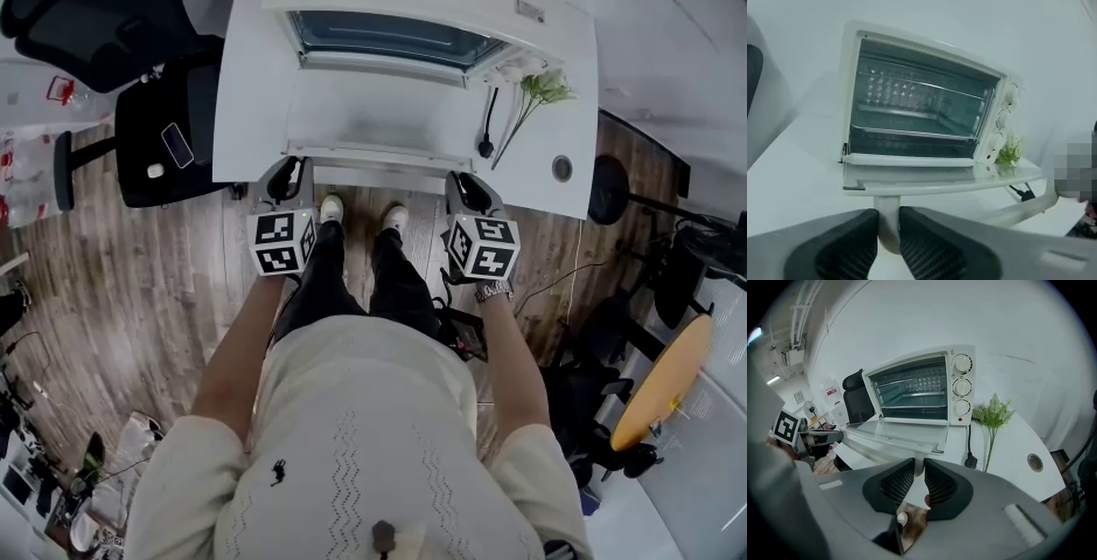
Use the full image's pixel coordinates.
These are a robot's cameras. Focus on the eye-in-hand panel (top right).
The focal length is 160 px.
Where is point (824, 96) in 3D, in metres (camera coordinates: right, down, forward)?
(-0.349, -0.158, 0.503)

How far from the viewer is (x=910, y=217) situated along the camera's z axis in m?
0.10

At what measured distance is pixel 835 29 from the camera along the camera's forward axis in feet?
1.39

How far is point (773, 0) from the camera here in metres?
0.28

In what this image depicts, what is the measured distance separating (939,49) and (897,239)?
0.933ft

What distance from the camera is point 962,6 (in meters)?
0.57

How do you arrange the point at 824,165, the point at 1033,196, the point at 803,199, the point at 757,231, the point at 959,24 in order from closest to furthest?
1. the point at 757,231
2. the point at 803,199
3. the point at 824,165
4. the point at 1033,196
5. the point at 959,24

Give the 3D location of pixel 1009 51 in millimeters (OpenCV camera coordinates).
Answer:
(477, -449, 758)

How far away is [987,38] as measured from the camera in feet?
2.22

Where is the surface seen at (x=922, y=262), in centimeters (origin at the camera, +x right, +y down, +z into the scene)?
(0.3, 7.6, 8.8)

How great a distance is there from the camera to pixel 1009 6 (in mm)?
651

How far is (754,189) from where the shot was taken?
16.7 centimetres

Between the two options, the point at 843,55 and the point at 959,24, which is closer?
the point at 843,55

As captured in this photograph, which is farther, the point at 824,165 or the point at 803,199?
the point at 824,165

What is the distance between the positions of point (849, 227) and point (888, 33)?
0.26 metres

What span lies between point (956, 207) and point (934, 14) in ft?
2.18

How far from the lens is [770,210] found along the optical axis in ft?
0.52

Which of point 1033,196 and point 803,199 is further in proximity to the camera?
point 1033,196

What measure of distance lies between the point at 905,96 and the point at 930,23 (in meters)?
0.33

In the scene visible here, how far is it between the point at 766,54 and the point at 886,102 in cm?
47.0

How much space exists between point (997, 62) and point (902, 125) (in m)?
0.64

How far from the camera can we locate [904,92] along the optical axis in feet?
1.71

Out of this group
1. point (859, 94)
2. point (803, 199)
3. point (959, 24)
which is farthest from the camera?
point (959, 24)
